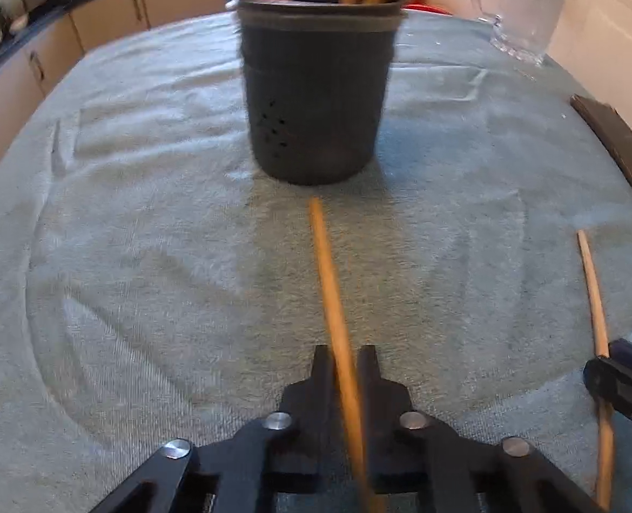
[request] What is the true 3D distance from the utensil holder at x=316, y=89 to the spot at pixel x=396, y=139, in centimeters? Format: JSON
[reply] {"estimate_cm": 8.9}
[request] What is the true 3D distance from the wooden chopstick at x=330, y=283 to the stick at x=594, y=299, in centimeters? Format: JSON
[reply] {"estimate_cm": 14.0}
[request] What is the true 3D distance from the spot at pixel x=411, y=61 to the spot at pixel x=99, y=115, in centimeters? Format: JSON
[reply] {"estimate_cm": 28.2}
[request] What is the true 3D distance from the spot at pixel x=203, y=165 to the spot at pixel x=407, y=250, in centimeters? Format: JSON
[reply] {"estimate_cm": 12.3}
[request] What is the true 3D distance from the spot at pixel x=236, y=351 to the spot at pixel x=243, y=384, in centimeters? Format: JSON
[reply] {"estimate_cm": 1.4}
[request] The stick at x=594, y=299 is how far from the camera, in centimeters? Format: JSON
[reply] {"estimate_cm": 12.8}
